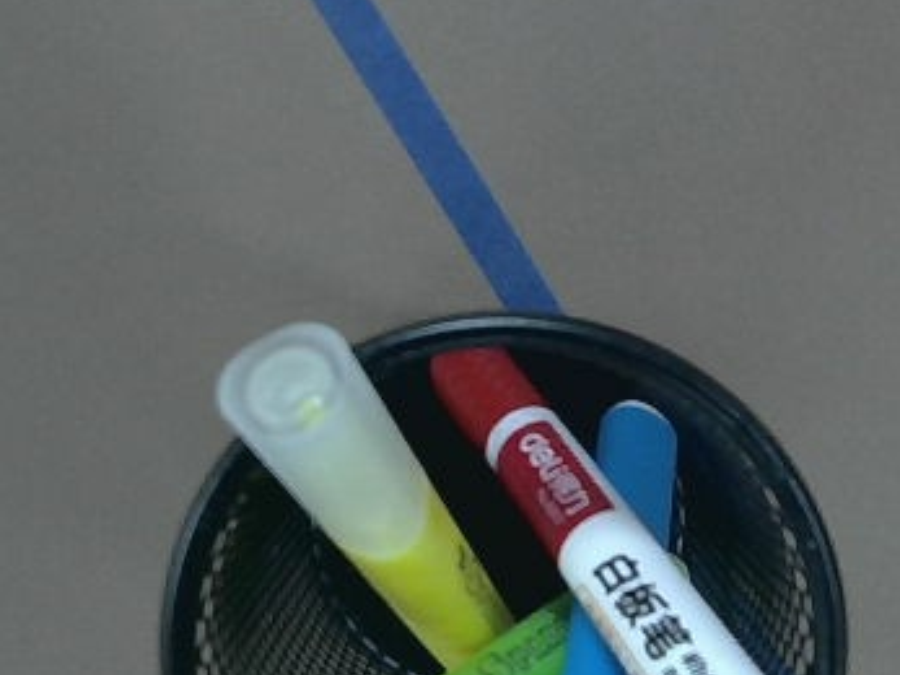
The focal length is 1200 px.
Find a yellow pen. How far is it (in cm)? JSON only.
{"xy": [299, 395], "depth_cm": 13.3}
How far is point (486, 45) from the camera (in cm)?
23.8
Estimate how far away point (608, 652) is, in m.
0.181
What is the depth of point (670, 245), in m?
0.244
